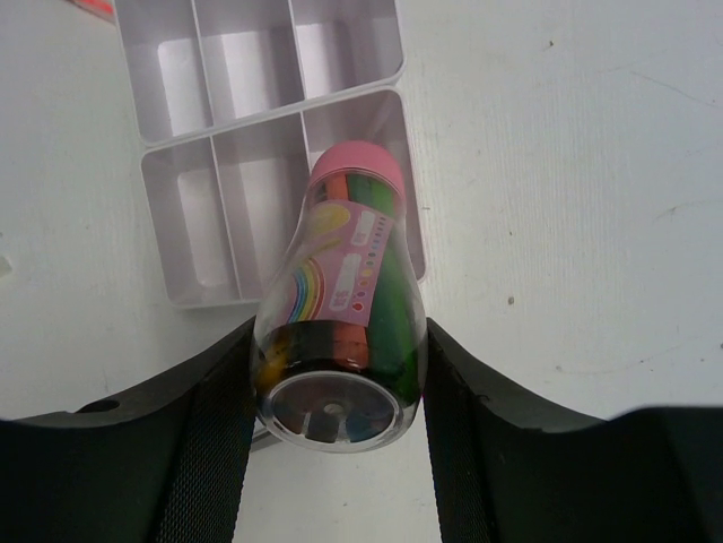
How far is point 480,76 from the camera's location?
0.344 metres

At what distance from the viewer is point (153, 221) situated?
26.2cm

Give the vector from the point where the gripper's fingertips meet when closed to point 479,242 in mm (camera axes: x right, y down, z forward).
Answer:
(101, -45, 207)

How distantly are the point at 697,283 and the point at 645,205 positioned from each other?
8.6 centimetres

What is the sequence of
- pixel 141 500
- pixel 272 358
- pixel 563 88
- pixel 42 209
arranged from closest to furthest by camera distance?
1. pixel 141 500
2. pixel 272 358
3. pixel 42 209
4. pixel 563 88

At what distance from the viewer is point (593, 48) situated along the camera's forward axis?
352 millimetres

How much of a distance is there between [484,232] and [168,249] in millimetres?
235

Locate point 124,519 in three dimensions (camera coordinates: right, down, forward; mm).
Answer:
(-35, 36, 65)

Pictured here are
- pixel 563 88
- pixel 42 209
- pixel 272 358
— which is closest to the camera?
pixel 272 358

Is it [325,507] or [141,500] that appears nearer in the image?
[141,500]

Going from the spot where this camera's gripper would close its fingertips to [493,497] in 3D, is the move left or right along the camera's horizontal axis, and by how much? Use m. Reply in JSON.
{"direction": "right", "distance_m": 0.026}

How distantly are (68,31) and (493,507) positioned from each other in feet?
1.284

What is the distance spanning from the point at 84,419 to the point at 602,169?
39.8 cm

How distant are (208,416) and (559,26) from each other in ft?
1.287

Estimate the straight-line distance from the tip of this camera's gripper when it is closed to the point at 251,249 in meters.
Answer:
0.197

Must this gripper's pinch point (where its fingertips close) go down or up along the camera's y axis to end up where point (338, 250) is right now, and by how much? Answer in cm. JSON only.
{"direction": "up", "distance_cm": 2.4}

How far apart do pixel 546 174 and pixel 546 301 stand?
0.341ft

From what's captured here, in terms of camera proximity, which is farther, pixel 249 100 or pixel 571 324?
pixel 571 324

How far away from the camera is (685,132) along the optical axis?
0.368 m

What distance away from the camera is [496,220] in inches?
14.04

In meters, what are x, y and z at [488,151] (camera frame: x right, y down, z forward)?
(0.101, -0.101, 0.351)

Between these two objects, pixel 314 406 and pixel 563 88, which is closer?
pixel 314 406

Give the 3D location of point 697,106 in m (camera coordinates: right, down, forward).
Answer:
(0.282, -0.144, 0.367)

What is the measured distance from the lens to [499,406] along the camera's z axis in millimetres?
78

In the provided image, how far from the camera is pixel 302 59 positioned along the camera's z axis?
32.3 centimetres

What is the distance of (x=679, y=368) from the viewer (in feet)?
1.273

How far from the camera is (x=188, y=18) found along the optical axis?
291 millimetres
